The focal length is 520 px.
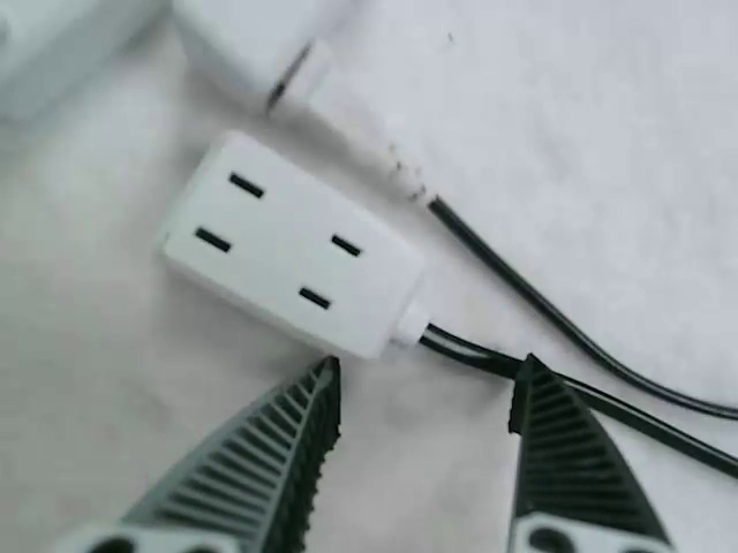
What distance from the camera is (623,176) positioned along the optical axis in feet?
0.400

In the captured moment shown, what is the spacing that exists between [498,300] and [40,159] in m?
0.103

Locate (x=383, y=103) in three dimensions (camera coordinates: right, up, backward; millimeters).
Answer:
(3, 39, -115)

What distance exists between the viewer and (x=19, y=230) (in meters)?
0.109

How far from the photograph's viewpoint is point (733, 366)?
0.414 feet

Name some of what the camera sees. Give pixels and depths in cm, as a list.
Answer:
- white outlet block (293,259): 10.2 cm
- white plug (266,52): 9.7 cm

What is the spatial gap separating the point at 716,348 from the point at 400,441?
3.13 inches

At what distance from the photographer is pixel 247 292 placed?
101mm

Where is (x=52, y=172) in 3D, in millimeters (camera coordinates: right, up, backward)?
(-66, 22, -109)

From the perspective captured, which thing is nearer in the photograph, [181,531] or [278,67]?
[181,531]

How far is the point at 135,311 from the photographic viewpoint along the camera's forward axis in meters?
0.112

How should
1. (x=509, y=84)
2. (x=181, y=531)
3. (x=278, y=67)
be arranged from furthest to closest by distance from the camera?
(x=509, y=84) → (x=278, y=67) → (x=181, y=531)

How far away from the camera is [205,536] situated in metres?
0.074

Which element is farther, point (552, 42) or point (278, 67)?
point (552, 42)

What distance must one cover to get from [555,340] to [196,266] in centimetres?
8.1

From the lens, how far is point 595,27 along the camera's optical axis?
0.120 meters

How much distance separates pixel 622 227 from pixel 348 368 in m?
0.072

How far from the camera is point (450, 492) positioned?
0.120 meters
